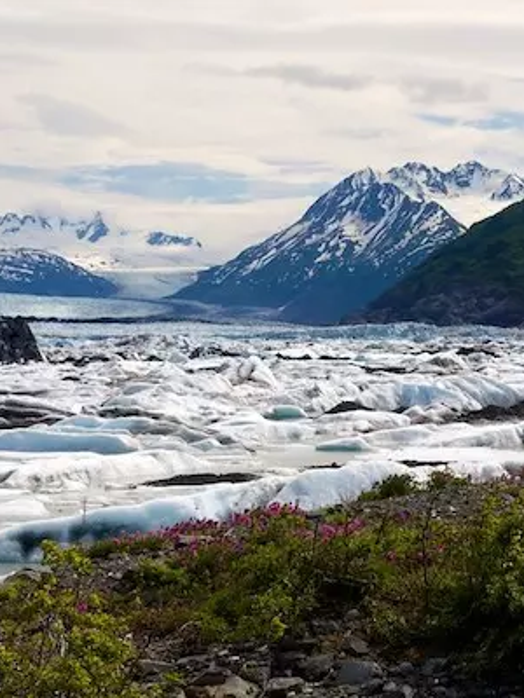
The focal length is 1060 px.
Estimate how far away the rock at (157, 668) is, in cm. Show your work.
Edge pixels: (136, 667), (174, 667)
Real size ≈ 31.8 cm
Size in the image = 174 − 136 = 38 px
Depth = focal length × real size / size in the image = 1060 × 31.8 / 38 = 887.1 cm
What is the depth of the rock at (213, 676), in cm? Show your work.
Edge pixels: (192, 683), (228, 672)
Real size ≈ 30.5 cm
Size in the image = √((228 − 192)² + (683 − 672)²) = 38 px
Depth = focal length × real size / size in the image = 1060 × 30.5 / 38 = 850.8 cm
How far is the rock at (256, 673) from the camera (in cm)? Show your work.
Edge pixels: (242, 665), (270, 678)
Real size ≈ 24.6 cm
Size in the image = √((270 − 242)² + (678 − 665)²) = 31 px
Depth = focal length × real size / size in the image = 1060 × 24.6 / 31 = 841.2 cm
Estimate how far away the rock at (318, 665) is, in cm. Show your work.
Edge pixels: (298, 666), (333, 666)
Real size ≈ 28.1 cm
Size in the image = 333 − 298 = 35 px
Depth = focal length × real size / size in the image = 1060 × 28.1 / 35 = 851.0 cm
